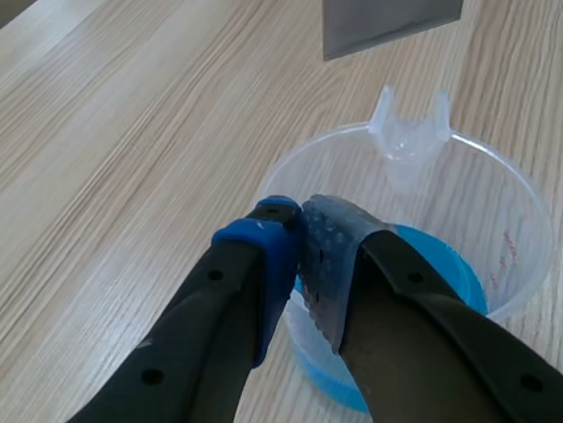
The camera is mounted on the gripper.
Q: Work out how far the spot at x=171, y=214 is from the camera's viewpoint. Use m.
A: 0.294
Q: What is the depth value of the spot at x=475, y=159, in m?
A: 0.189
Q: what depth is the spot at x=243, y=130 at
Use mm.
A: 341
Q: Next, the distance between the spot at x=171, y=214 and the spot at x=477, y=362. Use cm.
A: 24.2
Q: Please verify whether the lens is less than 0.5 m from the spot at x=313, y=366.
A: Yes
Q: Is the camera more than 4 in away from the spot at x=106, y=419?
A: No
